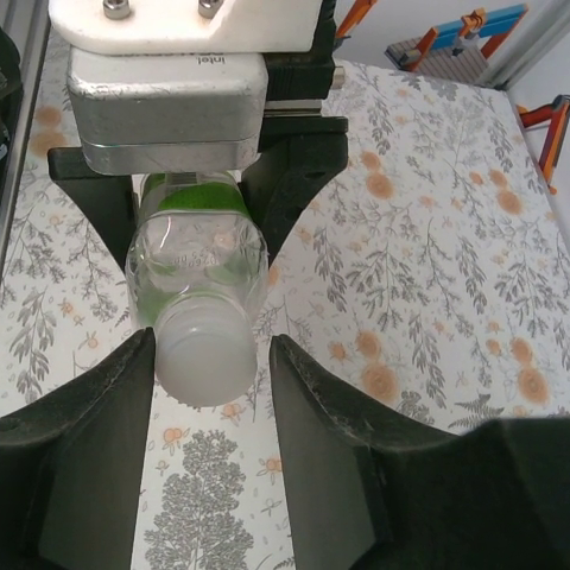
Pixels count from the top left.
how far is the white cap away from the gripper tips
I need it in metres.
0.007 m
